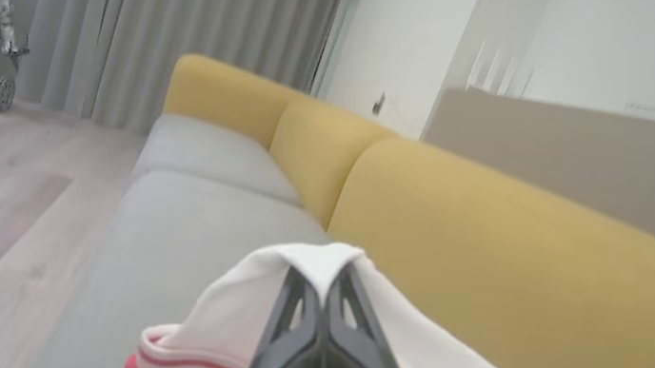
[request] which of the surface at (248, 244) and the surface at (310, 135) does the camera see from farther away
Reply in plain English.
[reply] The surface at (310, 135), I'd say.
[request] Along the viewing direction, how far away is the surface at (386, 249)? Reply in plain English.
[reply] Estimated at 1.09 metres.
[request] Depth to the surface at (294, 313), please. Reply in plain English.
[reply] It's about 0.09 metres away.
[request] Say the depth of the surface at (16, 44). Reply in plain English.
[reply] Depth: 2.66 metres.
